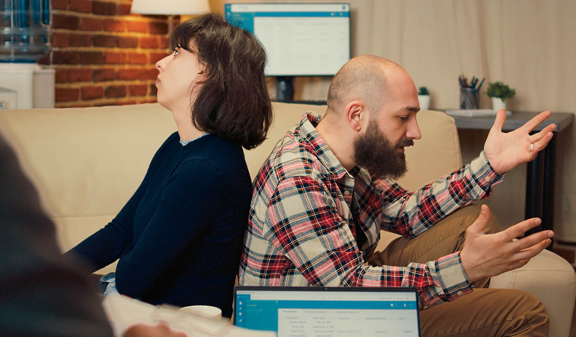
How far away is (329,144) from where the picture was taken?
1.31 m

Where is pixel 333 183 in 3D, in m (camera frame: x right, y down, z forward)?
(0.10, 0.03, 1.19)

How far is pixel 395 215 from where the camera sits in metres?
1.52

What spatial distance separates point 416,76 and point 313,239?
2.51m

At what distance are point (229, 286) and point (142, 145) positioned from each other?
69 centimetres

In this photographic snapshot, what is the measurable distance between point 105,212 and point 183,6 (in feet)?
5.32

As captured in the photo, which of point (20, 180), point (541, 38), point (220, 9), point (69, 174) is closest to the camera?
point (20, 180)

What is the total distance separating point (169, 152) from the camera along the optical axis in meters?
1.29

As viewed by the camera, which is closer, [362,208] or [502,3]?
[362,208]

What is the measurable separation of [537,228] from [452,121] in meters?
0.89

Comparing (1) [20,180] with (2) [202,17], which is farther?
(2) [202,17]

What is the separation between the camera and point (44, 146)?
1624 mm

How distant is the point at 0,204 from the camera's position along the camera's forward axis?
0.89 feet

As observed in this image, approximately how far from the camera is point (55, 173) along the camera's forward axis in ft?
5.34

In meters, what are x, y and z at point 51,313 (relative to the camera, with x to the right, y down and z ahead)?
(-0.12, 0.08, 0.28)

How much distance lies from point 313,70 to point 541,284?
2.14m

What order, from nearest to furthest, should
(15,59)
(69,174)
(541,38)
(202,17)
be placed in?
1. (202,17)
2. (69,174)
3. (15,59)
4. (541,38)

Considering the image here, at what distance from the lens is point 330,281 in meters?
1.07

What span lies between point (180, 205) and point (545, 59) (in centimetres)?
276

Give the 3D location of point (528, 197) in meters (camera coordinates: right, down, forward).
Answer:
(1.15, 0.14, 2.55)

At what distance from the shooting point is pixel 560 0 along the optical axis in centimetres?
301

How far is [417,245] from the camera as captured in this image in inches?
57.5

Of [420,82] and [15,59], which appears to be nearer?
[15,59]
